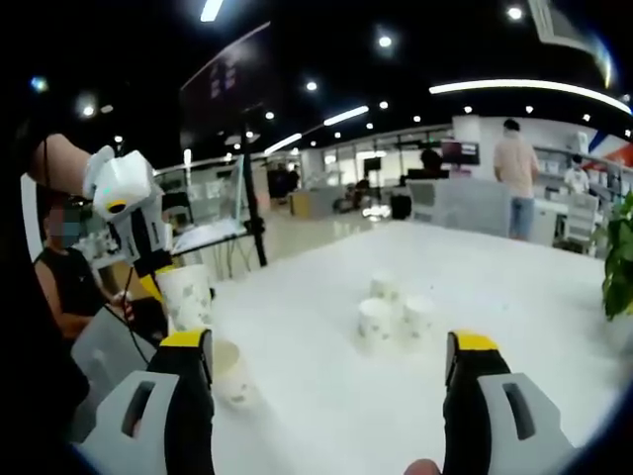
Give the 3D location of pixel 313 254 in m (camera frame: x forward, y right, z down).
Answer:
(0.814, -0.052, 0.050)

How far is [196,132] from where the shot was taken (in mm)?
661

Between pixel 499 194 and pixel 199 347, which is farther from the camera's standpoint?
pixel 499 194

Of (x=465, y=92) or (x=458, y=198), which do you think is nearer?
(x=458, y=198)

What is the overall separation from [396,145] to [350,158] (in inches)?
52.48

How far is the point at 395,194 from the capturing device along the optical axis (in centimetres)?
466.8

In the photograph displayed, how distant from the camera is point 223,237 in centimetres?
61.3

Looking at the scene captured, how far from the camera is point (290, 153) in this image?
5270 mm

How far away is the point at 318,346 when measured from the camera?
0.345 m

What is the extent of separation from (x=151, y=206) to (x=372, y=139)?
5.989m

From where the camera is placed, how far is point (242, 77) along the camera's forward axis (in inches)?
19.23

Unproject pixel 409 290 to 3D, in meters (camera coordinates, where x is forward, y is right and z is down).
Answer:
(0.488, 0.208, 0.121)

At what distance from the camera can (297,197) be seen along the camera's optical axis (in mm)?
5236

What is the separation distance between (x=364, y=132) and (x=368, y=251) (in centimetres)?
545.3

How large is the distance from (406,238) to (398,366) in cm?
68.9

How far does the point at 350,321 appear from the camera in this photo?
1.339 ft
